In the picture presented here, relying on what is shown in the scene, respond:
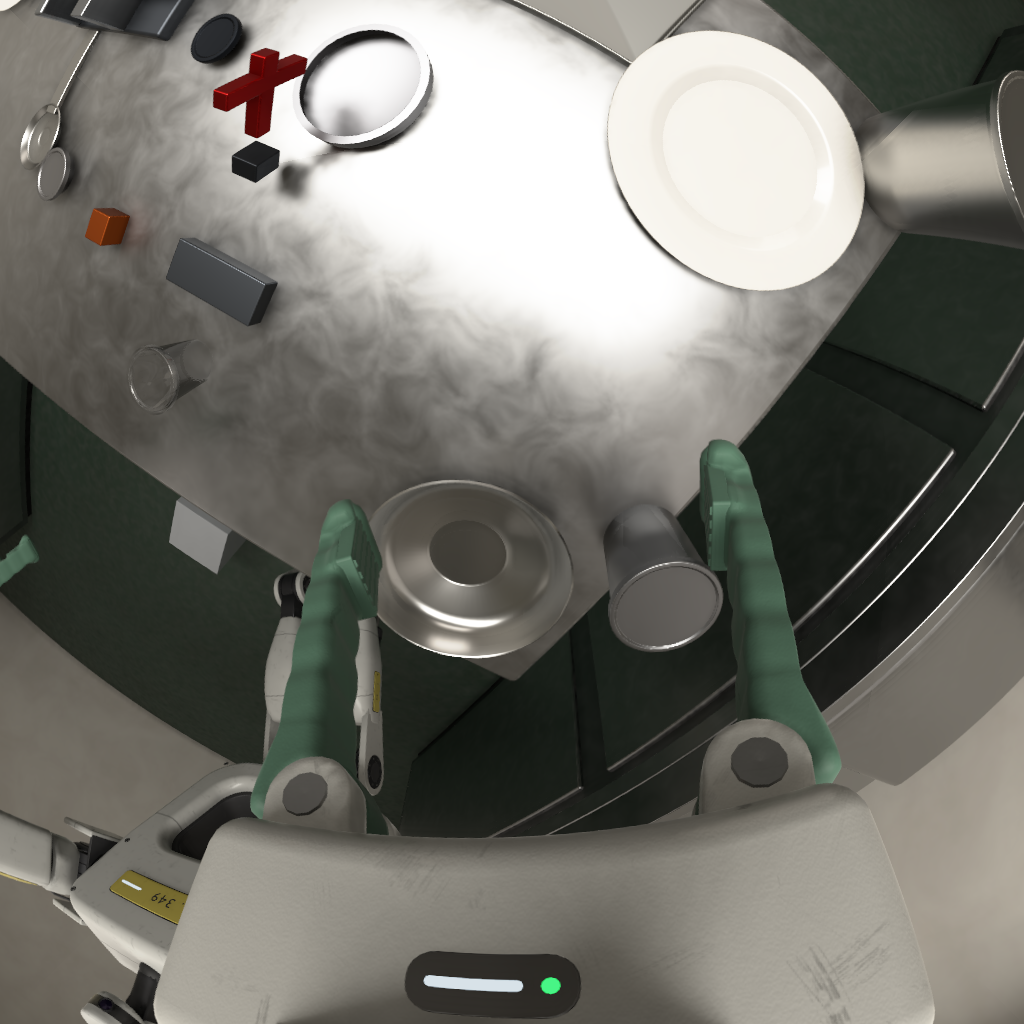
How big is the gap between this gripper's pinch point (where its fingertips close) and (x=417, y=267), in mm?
344

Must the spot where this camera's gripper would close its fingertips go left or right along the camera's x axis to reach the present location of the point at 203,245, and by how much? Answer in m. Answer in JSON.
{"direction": "left", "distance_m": 0.335}

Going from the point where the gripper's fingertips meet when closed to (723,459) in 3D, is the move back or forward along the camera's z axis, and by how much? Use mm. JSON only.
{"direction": "back", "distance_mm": 29}

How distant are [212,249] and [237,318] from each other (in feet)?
0.30

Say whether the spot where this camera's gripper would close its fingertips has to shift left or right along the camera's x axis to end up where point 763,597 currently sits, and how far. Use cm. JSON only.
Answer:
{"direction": "right", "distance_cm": 4.8}

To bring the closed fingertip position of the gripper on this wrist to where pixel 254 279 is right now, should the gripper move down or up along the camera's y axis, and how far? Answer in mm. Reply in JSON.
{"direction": "up", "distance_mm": 228}

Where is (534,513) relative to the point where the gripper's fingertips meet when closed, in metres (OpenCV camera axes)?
(0.016, 0.004, 0.322)

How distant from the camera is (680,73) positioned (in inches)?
11.40

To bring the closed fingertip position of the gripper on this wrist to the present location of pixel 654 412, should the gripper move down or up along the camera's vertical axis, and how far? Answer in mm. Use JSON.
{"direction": "up", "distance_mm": 101}

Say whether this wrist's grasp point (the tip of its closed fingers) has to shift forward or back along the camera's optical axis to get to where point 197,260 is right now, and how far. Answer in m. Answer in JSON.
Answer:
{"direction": "forward", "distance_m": 0.197}

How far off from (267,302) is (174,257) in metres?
0.13

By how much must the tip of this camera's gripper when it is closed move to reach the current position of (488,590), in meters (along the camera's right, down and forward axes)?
(-0.036, 0.098, 0.402)

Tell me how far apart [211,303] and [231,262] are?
48mm

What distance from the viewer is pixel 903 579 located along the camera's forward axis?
580mm

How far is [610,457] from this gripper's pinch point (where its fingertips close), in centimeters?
34.3

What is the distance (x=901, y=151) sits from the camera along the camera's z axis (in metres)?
0.24

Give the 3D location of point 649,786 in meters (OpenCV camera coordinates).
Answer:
(0.281, 0.560, 0.837)

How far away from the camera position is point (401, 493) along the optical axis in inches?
18.16

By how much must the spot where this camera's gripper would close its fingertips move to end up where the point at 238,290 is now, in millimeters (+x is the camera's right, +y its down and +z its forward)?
(-284, -222, 215)

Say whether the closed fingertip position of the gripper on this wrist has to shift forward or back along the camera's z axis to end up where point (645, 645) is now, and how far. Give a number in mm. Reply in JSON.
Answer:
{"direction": "forward", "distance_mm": 283}
